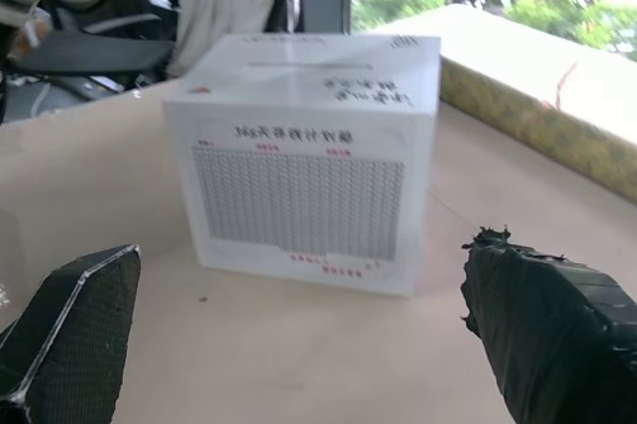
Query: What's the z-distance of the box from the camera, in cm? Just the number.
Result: 30.4
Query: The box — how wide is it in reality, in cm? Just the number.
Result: 16.0
